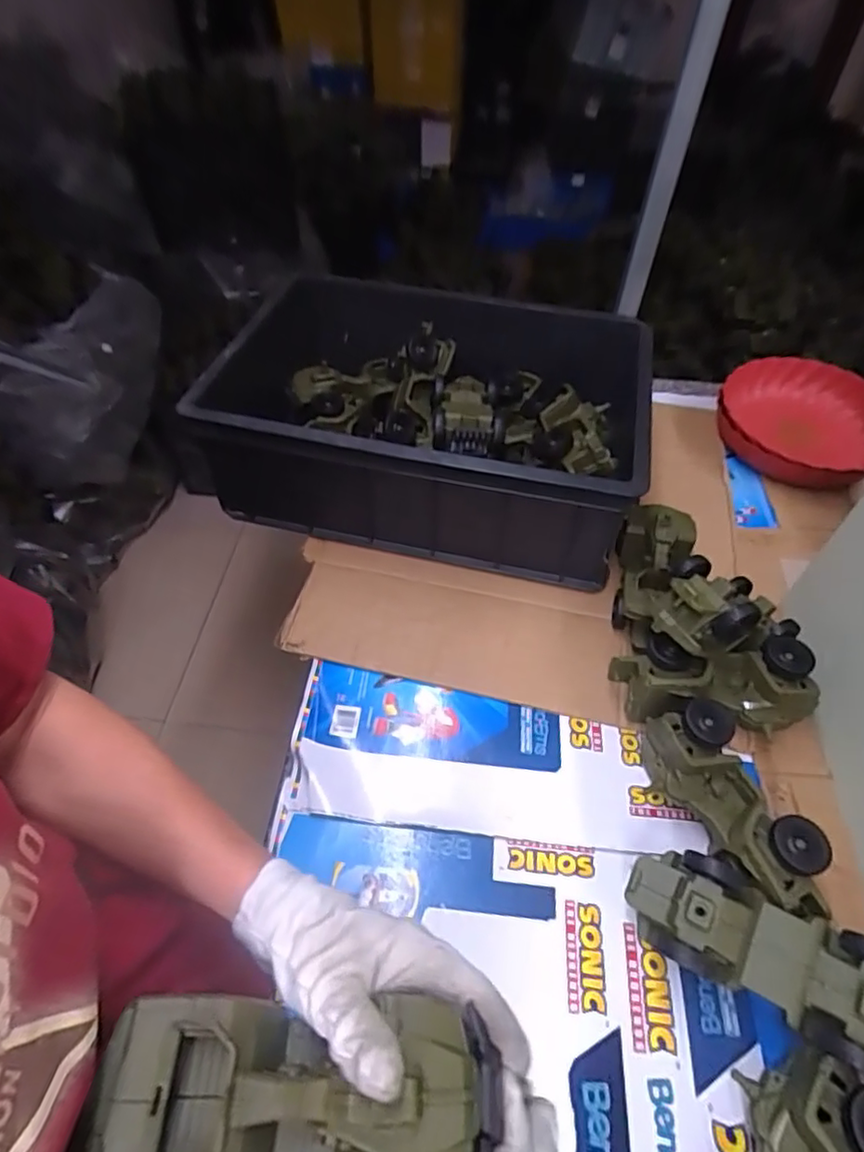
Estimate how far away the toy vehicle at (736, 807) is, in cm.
53.3
